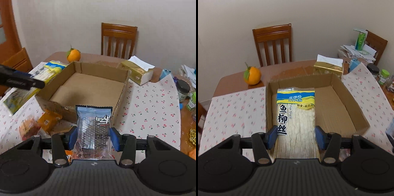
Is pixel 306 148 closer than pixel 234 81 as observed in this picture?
Yes

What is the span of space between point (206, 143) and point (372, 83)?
28.32 inches

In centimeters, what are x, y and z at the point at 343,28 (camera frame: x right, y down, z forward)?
(57.5, -85.3, 109.1)

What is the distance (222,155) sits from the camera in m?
0.06

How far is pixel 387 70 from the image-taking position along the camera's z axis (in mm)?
950

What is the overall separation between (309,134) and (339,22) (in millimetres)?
1383

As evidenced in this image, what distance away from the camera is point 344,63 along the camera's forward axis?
0.61 m

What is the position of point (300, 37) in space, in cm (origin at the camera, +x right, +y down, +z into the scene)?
(5.3, -67.3, 111.1)

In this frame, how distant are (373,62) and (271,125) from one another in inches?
53.87

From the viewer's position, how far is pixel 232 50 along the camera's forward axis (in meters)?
1.01

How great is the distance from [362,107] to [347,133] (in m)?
0.15

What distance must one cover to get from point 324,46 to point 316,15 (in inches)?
16.34

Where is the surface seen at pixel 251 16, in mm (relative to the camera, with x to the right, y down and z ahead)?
(-435, -805, 827)

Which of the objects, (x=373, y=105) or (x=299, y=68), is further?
(x=299, y=68)

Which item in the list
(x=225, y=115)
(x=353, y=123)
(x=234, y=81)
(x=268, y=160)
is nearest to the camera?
(x=268, y=160)

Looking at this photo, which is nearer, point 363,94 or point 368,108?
point 368,108

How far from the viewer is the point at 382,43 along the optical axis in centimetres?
88.7

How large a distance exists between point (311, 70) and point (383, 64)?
110.7cm

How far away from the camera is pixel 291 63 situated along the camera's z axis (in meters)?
0.61

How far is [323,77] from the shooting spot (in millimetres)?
409

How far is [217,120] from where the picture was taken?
0.35 metres

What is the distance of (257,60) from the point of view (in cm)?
119.1

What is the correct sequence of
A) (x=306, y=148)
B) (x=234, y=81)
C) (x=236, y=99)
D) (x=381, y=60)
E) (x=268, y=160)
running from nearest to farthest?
1. (x=268, y=160)
2. (x=306, y=148)
3. (x=236, y=99)
4. (x=234, y=81)
5. (x=381, y=60)
